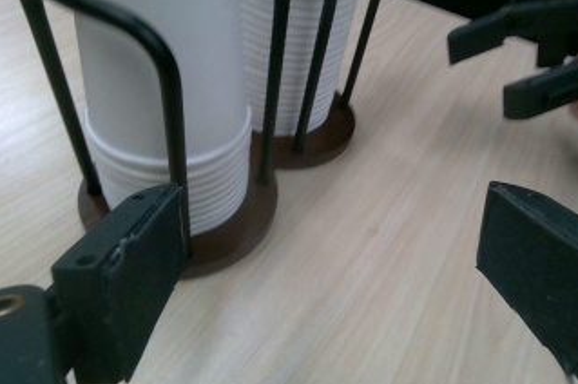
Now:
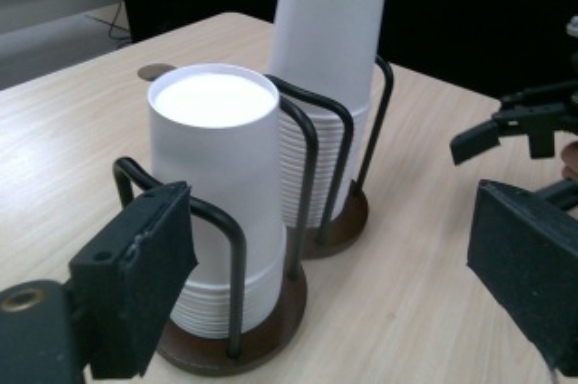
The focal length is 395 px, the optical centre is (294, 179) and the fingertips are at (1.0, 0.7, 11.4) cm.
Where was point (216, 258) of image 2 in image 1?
[149, 113]
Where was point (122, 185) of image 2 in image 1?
[32, 11]
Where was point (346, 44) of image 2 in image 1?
out of view
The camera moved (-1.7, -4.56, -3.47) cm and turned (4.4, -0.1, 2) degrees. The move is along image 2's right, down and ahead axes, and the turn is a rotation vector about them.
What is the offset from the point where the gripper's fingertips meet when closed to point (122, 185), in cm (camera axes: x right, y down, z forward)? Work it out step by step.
Same point in image 1: (32, 11)
Lens distortion: small
Without the rotation = (32, 11) rotated by (-4.4, 0.1, -2) degrees = (35, 55)
Shift in y = 55 − 185 = -130 px
Pixels from centre = 55 − 179 = -124 px
Depth = (focal length × move down − pixels from centre × move ahead) ÷ shift = (395 × (-4.56) − (-124) × (-3.47)) ÷ (-130) = (-1801.2 − 430.28) ÷ (-130) = -2231.48 ÷ (-130) = 17.2 cm
Right of the camera = (x − centre x) × depth ÷ focal length = (122 − 294) × 17.2 ÷ 395 = -7.5 cm
Down from the camera = (y − centre y) × depth ÷ focal length = (185 − 179) × 17.2 ÷ 395 = 0.3 cm
From the fingertips = (right, down, depth) − fingertips = (-7.5, 0.3, 17.2) − (1.0, 0.7, 11.4) = (-8.5, -0.4, 5.8) cm
Between the fingers? no
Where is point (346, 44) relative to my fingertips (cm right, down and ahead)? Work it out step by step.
Same point in image 1: out of view, so can't triangulate
Depth by eye ≈ 21.4 cm
Right of the camera = (x − centre x) × depth ÷ focal length = (346 − 294) × 21.4 ÷ 395 = 2.8 cm
Down from the camera = (y − centre y) × depth ÷ focal length = (44 − 179) × 21.4 ÷ 395 = -7.3 cm
From the fingertips = (right, down, depth) − fingertips = (2.8, -7.3, 21.4) − (1.0, 0.7, 11.4) = (1.8, -8.0, 10.0) cm
Between the fingers? no
